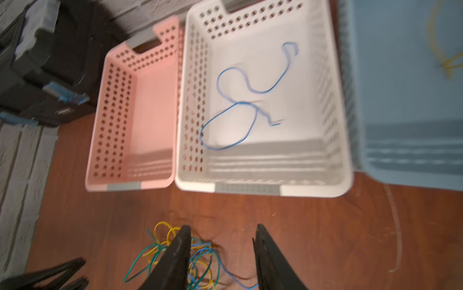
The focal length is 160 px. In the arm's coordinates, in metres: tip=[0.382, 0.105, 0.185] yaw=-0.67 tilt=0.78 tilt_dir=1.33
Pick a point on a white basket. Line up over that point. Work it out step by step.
White basket: at (313, 191)
Spot straight below the gripper: (224, 235)
Offset right in the image ≈ 0.057 m
Offset up in the image ≈ 0.021 m
Image right, in the arm's axes = (cos(yaw), sin(yaw)) = (cos(-0.67), sin(-0.67)) = (0.784, -0.621)
Image up, in the arm's axes = (-sin(yaw), cos(yaw)) = (0.621, 0.784)
Move = offset right × image right + offset up × image up = 0.057 × (0.784, -0.621) + 0.021 × (0.621, 0.784) = (0.058, -0.019) m
New position = tip + move = (0.382, 0.105) + (0.058, -0.019) = (0.440, 0.086) m
Length of the move = √(0.058² + (-0.019)²) = 0.061 m
Lined up before moving (within 0.02 m)? 0.061 ≥ 0.02, so no
